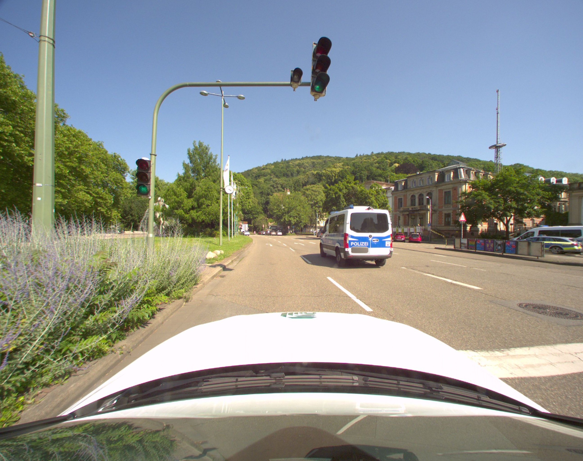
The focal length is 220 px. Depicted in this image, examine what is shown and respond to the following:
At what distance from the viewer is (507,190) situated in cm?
2847

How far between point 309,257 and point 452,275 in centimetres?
657

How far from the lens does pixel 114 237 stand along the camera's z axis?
18.4ft

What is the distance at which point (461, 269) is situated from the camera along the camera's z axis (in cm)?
867

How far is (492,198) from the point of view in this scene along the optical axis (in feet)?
95.5

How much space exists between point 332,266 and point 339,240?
1.09 m

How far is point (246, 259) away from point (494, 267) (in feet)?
38.1

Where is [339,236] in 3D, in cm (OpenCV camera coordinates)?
(179, 27, 899)

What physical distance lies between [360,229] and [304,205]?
219ft

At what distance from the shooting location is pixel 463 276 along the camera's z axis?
722 cm

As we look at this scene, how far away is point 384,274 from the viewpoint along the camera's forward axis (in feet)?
23.9

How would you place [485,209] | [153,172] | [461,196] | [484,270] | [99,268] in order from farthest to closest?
[461,196] → [485,209] → [484,270] → [153,172] → [99,268]

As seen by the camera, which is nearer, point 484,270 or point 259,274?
point 259,274

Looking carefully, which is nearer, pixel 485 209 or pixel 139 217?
pixel 485 209

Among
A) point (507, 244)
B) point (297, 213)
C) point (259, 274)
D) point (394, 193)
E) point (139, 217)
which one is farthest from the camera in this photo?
point (297, 213)

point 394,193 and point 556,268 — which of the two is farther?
point 394,193

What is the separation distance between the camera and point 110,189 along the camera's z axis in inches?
1904

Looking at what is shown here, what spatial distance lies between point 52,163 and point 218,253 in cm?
691

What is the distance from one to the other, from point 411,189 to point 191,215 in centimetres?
4379

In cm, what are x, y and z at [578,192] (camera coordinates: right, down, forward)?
(3063, -391, 2362)

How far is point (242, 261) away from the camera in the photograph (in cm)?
1090

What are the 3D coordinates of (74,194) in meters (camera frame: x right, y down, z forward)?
(-24.21, -3.76, 23.87)

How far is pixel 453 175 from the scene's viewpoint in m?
40.5
